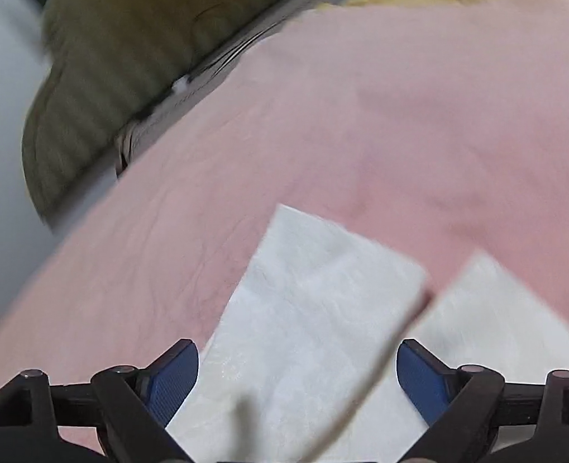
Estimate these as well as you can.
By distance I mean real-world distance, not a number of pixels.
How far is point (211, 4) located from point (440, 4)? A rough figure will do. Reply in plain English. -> The distance of point (211, 4) from point (440, 4) is about 1070mm.
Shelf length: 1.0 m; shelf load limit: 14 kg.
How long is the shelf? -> 1.0 m
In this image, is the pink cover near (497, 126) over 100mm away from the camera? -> Yes
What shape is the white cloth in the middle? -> It is roughly rectangular.
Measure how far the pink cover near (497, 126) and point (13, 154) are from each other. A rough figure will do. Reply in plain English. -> A string stretched from the pink cover near (497, 126) to point (13, 154) would measure 1489mm.
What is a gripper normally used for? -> It is used for grasping and holding objects.
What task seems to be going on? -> The gripper seems to be handling white cloths laid on a pink surface.
